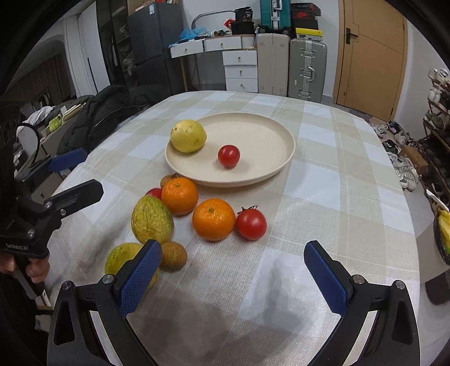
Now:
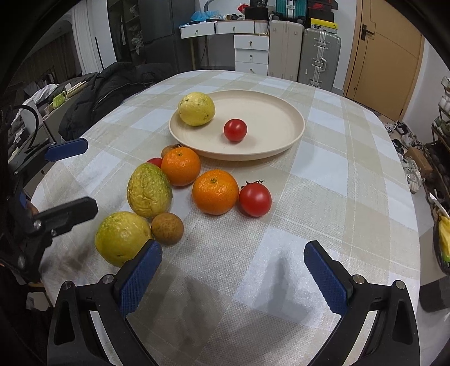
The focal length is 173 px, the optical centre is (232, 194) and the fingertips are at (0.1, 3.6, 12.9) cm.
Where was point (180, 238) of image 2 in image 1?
[184, 264]
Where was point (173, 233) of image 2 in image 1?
[177, 260]
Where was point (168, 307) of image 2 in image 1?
[178, 327]
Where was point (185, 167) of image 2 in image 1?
[184, 197]
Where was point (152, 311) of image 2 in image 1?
[164, 332]
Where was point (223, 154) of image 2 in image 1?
[219, 182]
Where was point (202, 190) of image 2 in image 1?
[201, 219]
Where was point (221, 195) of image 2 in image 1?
[219, 223]
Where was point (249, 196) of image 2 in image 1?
[245, 221]
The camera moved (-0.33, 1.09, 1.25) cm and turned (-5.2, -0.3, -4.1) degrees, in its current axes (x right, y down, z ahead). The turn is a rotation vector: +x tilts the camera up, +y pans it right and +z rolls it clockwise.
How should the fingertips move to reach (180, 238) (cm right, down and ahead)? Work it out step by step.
Match in image 1: (184, 264)
Lens distortion: small
Corrected for the turn = (184, 264) rotated by (5.2, 0.3, 4.1) degrees = (182, 243)
Disparity in y = 243 − 238 = 5 px, too small to triangulate
Estimated depth ≈ 15.0 cm
Right of the camera ≈ -4.8 cm
Down from the camera ≈ 4.0 cm
From the fingertips = (right, down, depth) − fingertips = (-4.8, 4.0, 15.0) − (0.1, 3.6, 12.9) = (-4.9, 0.4, 2.1) cm
Between the fingers? no
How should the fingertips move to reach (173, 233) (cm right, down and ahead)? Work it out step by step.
Match in image 1: (177, 260)
Lens distortion: small
Corrected for the turn = (177, 260) rotated by (5.2, 0.3, 4.1) degrees = (176, 239)
Disparity in y = 239 − 233 = 6 px, too small to triangulate
Estimated depth ≈ 14.1 cm
Right of the camera ≈ -5.2 cm
Down from the camera ≈ 3.3 cm
From the fingertips = (right, down, depth) − fingertips = (-5.2, 3.3, 14.1) − (0.1, 3.6, 12.9) = (-5.3, -0.3, 1.2) cm
Between the fingers? no
